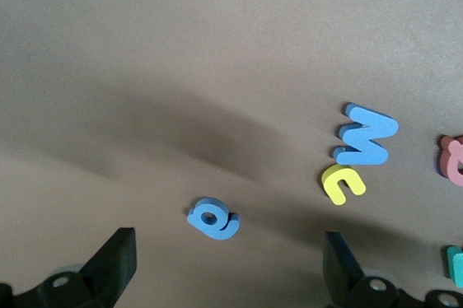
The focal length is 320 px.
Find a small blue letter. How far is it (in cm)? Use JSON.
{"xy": [213, 217], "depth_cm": 22.2}
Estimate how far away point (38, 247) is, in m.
0.234
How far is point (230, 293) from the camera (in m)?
0.249
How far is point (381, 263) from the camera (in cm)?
23.7
